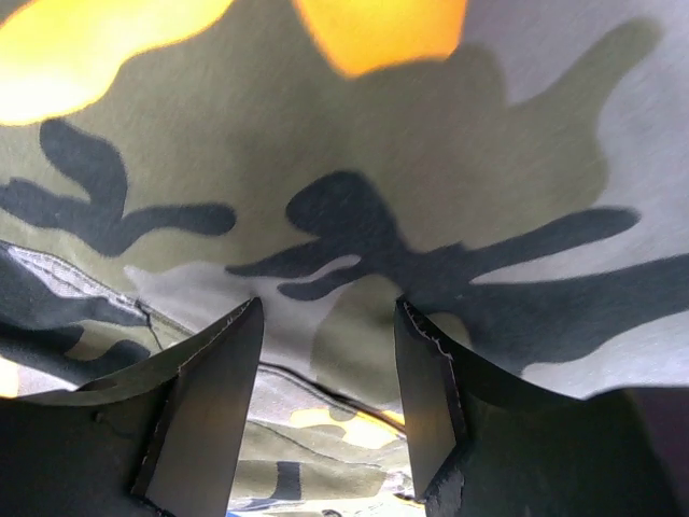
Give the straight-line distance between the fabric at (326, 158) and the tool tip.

It's 2.5 inches.

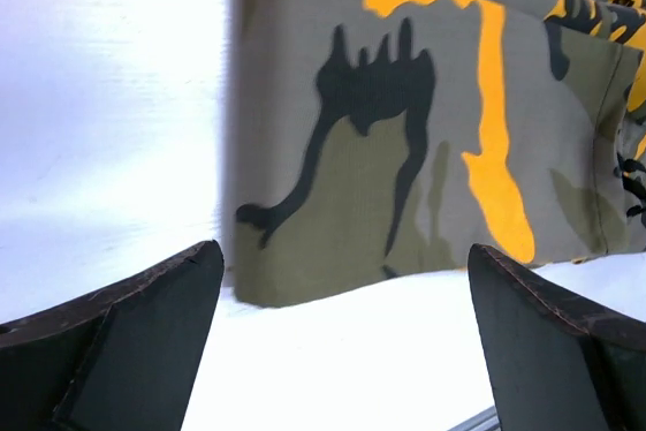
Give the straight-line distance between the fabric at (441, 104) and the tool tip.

It's 7.5 inches.

